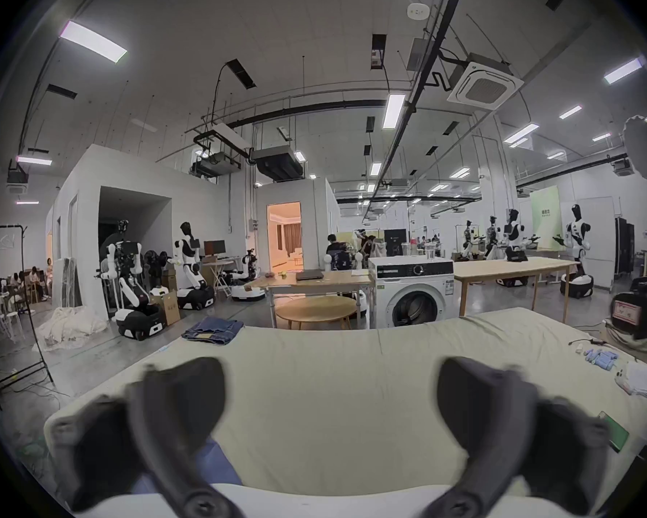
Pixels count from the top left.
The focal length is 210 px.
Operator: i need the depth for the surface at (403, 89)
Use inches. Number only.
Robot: 118.4
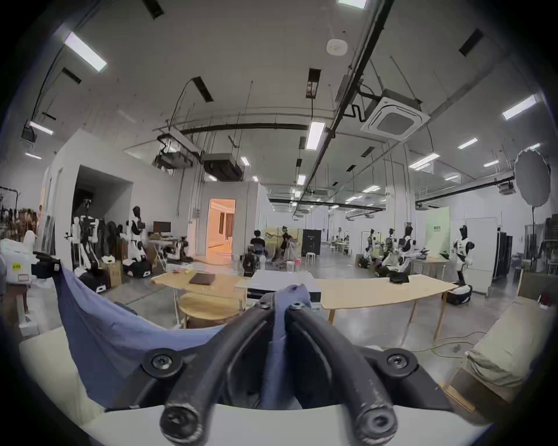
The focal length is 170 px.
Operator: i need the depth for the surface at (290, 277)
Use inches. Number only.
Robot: 59.9
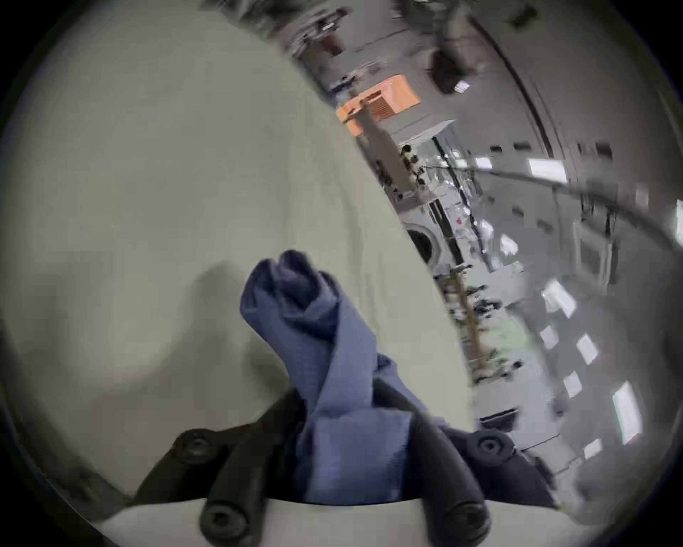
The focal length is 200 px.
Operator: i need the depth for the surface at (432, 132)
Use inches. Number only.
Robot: 195.0
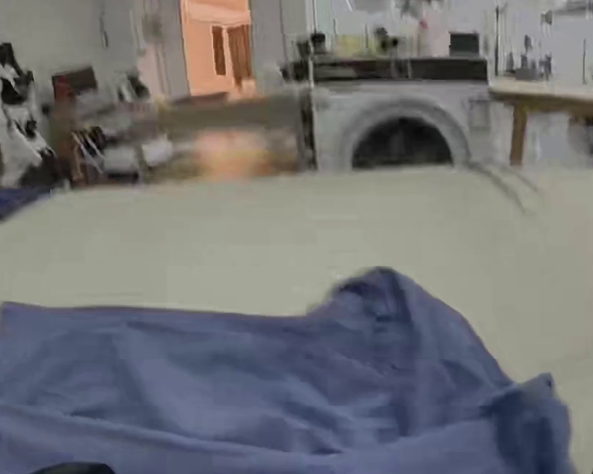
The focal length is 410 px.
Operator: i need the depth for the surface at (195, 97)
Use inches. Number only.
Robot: 65.0
